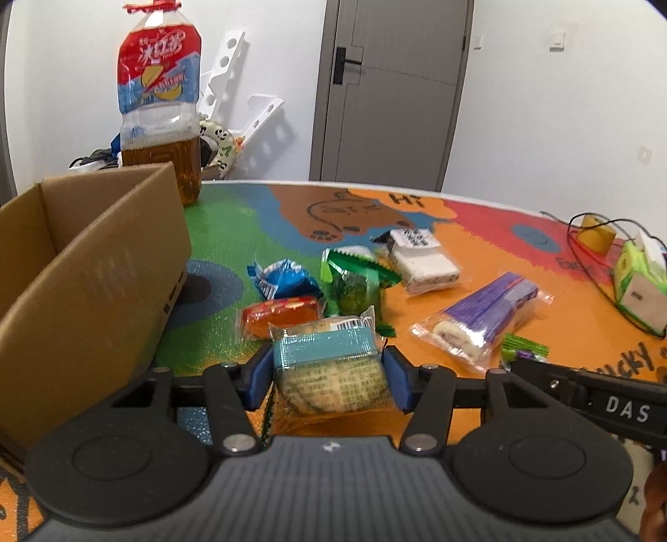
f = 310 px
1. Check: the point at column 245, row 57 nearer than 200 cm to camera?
Yes
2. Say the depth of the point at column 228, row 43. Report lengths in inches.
50 in
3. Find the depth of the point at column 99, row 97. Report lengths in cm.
131 cm
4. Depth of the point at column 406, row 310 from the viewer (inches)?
10 in
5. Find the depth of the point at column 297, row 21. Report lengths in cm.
126 cm
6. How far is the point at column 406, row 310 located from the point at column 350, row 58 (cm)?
171 cm
